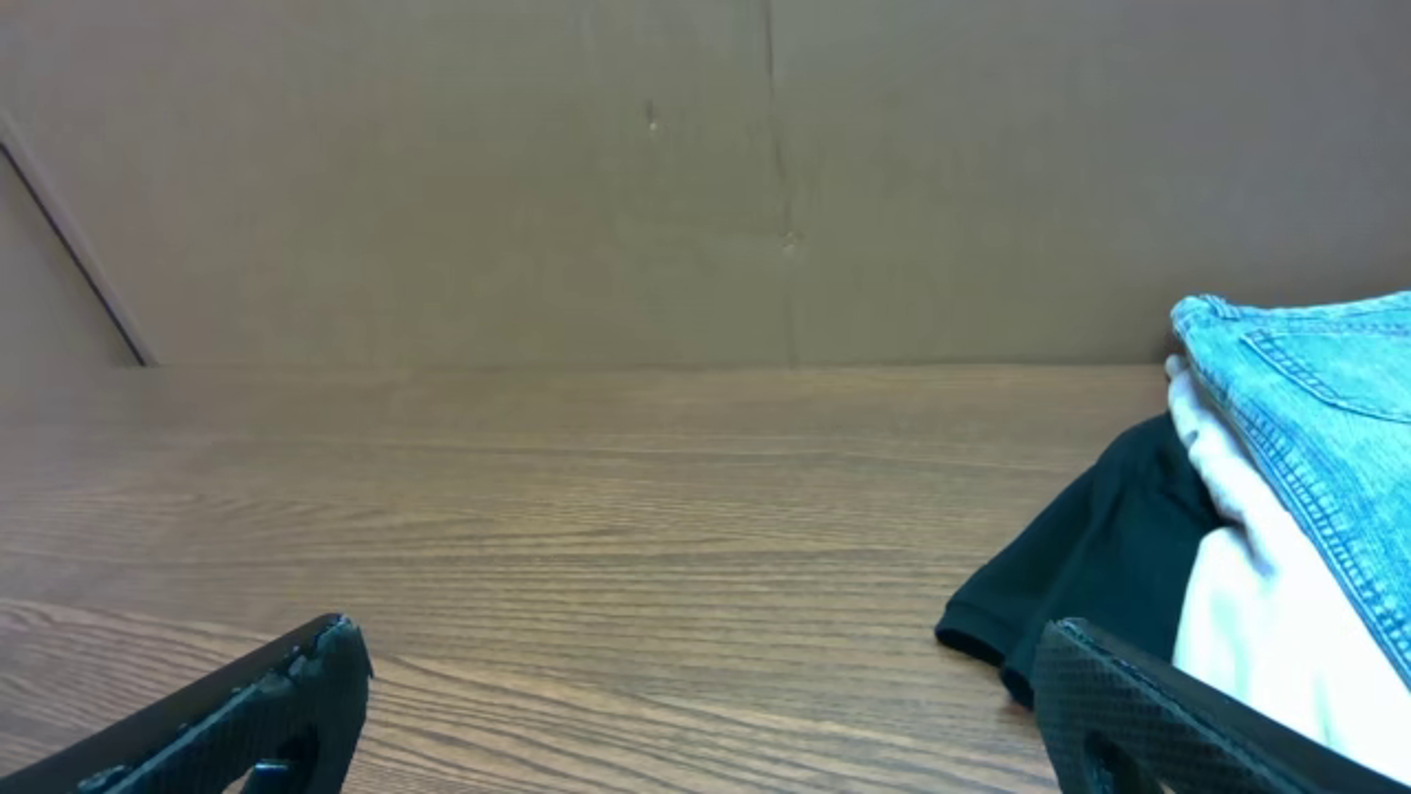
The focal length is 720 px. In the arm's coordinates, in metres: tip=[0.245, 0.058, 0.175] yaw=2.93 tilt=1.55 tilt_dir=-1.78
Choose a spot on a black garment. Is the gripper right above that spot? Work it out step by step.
Black garment: pixel (1083, 576)
Where the gripper would land: below the picture
Offset right in the picture ~ 0.159 m
Offset up in the picture ~ 0.194 m
Picture right, in the arm's axes = (cos(yaw), sin(yaw)) = (cos(2.93), sin(2.93)) = (-0.978, 0.210)
Picture up, in the arm's axes = (-sin(yaw), cos(yaw)) = (-0.210, -0.978)
Move = offset right * picture right + offset up * picture up = 0.159 * (-0.978, 0.210) + 0.194 * (-0.210, -0.978) = (-0.196, -0.156) m
Target = tip + move = (0.245, 0.058) + (-0.196, -0.156) = (0.049, -0.098) m
Distance to move = sqrt((-0.196)**2 + (-0.156)**2) = 0.251 m
Lined up (within 0.02 m)? 0.251 >= 0.02, so no
